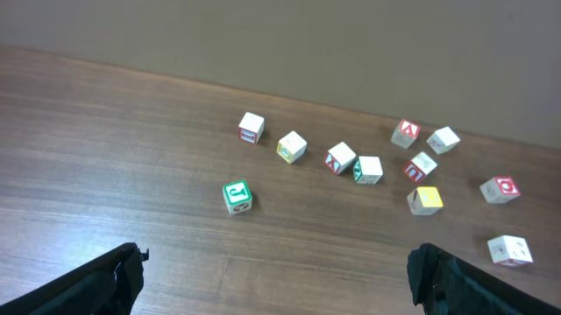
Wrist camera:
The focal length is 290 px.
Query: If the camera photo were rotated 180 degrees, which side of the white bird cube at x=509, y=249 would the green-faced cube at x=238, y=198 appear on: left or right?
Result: Right
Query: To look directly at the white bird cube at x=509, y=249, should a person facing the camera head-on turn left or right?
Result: Left
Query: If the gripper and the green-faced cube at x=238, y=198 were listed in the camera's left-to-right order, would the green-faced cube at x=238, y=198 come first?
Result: Yes
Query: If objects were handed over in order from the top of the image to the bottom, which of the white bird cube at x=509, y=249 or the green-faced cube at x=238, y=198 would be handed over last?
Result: The white bird cube
